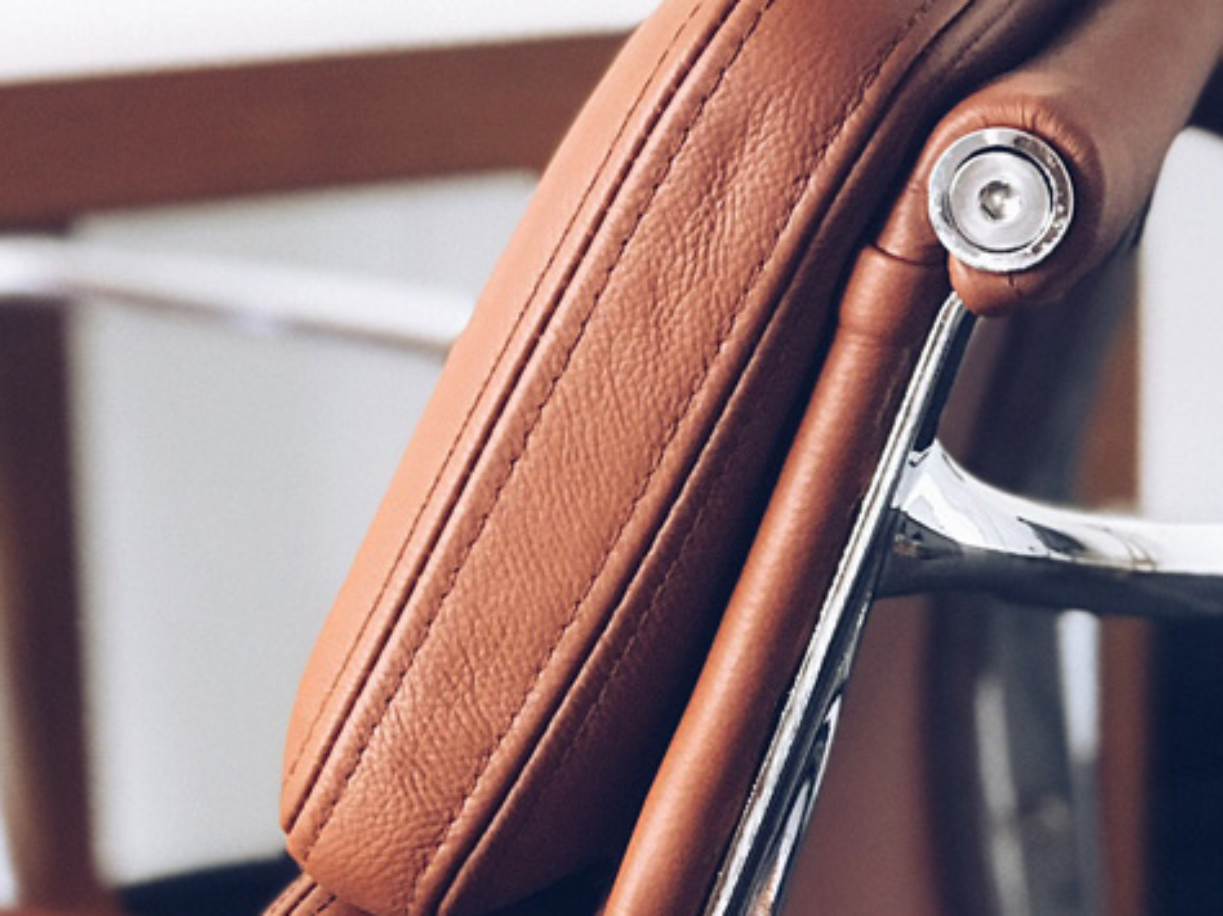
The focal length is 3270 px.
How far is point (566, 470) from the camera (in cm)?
69.8
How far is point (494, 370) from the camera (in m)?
0.702
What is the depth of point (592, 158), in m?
0.698
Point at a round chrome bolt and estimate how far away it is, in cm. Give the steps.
Position in the image: (1002, 199)
Edges: (932, 181), (1074, 218)
Size in the image = sqrt((1074 - 932)^2 + (218 - 181)^2) = 147 px
True size: about 3.0 cm
Depth = focal length * true size / size in the image = 3270 * 3.0 / 147 = 66.7 cm
